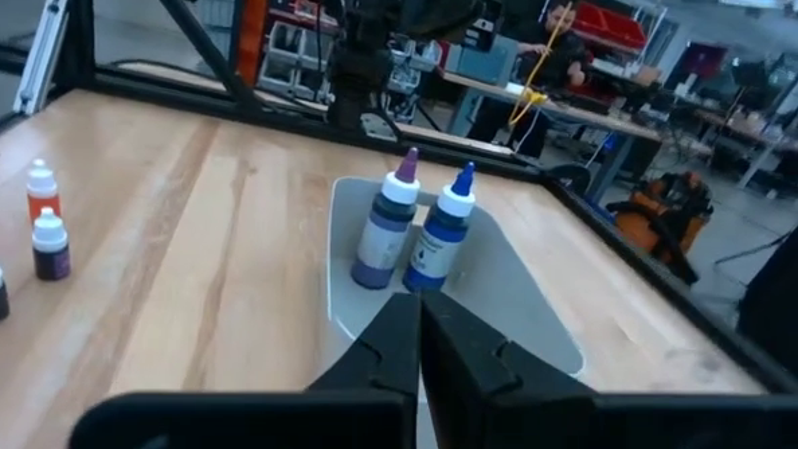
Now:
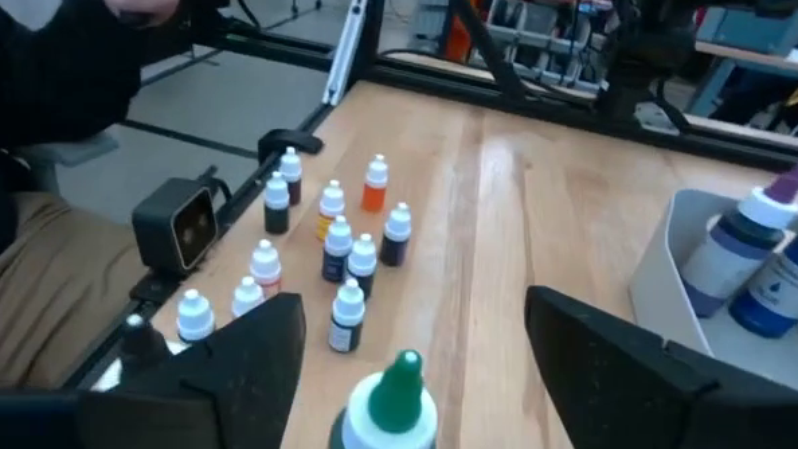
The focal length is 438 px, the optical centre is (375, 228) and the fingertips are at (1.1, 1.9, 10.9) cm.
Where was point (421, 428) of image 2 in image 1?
out of view
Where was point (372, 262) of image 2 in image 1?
out of view
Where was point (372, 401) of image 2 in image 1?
out of view
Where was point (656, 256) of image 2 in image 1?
[325, 238]
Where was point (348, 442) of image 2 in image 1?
out of view
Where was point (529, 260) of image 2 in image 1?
[226, 258]
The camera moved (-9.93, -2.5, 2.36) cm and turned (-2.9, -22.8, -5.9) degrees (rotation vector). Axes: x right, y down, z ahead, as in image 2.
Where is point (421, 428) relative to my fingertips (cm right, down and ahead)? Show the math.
In image 1: out of view, so can't triangulate
Estimated depth ≈ 12.4 cm
Right of the camera = (x - centre x) * depth / focal length = (421 - 375) * 12.4 / 438 = 1.3 cm
Down from the camera = (y - centre y) * depth / focal length = (428 - 228) * 12.4 / 438 = 5.7 cm
Offset = (right, down, depth) - fingertips = (1.3, 5.7, 12.4) - (1.1, 1.9, 10.9) = (0.2, 3.8, 1.5) cm
Between the fingers? no
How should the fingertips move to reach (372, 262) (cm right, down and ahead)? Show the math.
In image 1: out of view, so can't triangulate
Estimated depth ≈ 27.4 cm
Right of the camera = (x - centre x) * depth / focal length = (372 - 375) * 27.4 / 438 = -0.2 cm
Down from the camera = (y - centre y) * depth / focal length = (262 - 228) * 27.4 / 438 = 2.1 cm
Offset = (right, down, depth) - fingertips = (-0.2, 2.1, 27.4) - (1.1, 1.9, 10.9) = (-1.3, 0.2, 16.5) cm
Between the fingers? no
